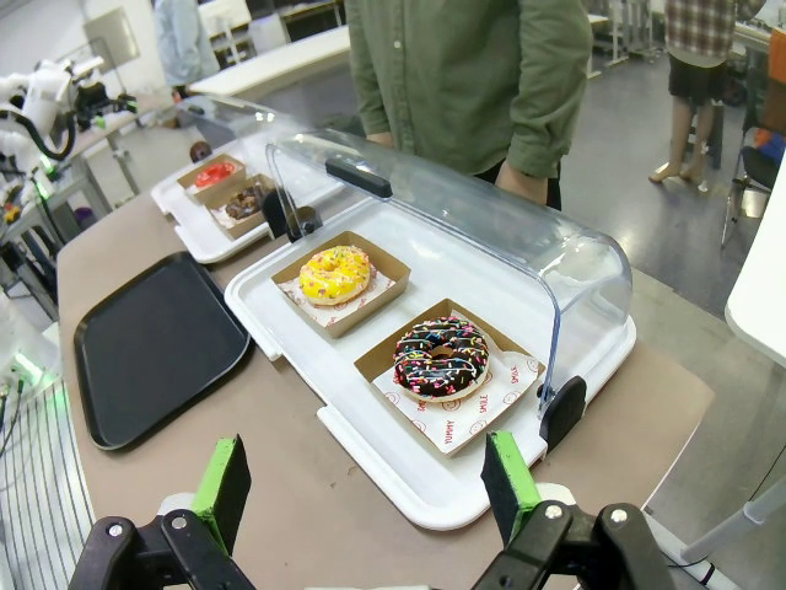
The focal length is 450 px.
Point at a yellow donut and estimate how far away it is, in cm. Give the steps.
Pixel: (337, 273)
Endpoints: (301, 287), (369, 264)
Span in pixels = √((369 - 301)² + (287 - 264)²) = 72 px
Physical span ≈ 8.5 cm
Distance = focal length × physical span / span in pixels = 450 × 8.5 / 72 = 53.1 cm
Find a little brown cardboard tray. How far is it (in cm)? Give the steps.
Pixel: (348, 314)
Endpoints: (299, 310), (386, 252)
Span in pixels = √((386 - 299)² + (310 - 252)²) = 105 px
Physical span ≈ 12.9 cm
Distance = focal length × physical span / span in pixels = 450 × 12.9 / 105 = 55.3 cm
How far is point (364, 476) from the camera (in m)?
0.396
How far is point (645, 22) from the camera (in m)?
3.006
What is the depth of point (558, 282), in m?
0.276
